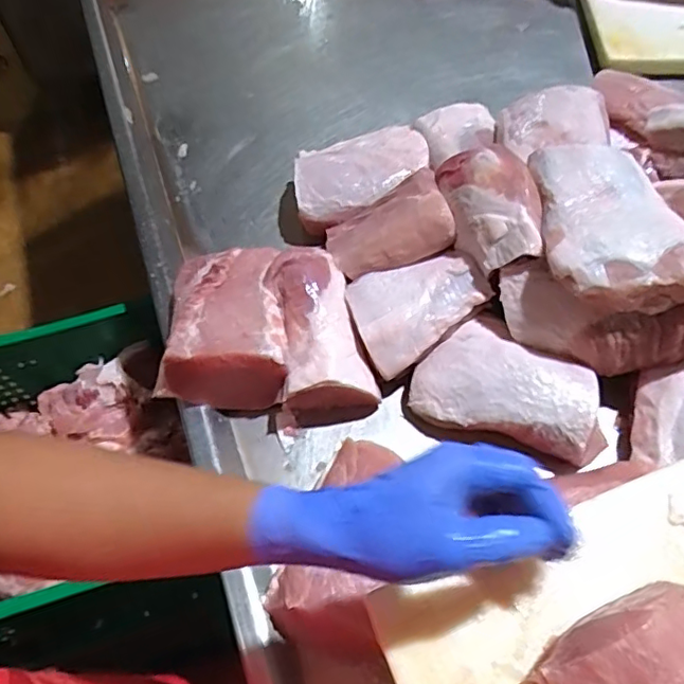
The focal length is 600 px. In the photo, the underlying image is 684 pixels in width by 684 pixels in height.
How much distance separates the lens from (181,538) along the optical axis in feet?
1.090

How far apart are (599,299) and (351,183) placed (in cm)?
31.3

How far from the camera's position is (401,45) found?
2.908 feet

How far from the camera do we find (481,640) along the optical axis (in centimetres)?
34.9

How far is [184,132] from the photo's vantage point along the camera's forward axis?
2.790 ft

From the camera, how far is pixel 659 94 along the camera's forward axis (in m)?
0.731

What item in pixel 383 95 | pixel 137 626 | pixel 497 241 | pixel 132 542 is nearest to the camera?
pixel 132 542

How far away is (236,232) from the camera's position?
29.72 inches

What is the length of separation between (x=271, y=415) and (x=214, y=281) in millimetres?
152

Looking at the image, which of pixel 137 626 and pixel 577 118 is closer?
pixel 577 118

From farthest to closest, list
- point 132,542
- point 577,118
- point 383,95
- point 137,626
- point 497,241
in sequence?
point 383,95 > point 137,626 > point 577,118 > point 497,241 > point 132,542

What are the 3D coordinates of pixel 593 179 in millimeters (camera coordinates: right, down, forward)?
(238, -154, 571)

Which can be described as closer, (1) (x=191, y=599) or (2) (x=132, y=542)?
(2) (x=132, y=542)

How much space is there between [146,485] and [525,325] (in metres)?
0.385

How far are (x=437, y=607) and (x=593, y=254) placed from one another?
0.334 meters

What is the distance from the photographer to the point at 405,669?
13.54 inches

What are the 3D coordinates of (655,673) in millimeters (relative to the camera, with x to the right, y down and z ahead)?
(148, 156, 284)

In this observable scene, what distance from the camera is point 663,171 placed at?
61.1 centimetres

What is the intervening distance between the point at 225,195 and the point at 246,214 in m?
0.049

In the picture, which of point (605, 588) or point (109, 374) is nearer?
point (605, 588)

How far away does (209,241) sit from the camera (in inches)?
29.48

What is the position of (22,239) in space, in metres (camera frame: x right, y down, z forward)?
(-0.950, -0.304, 1.796)

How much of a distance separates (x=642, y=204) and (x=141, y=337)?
624 mm
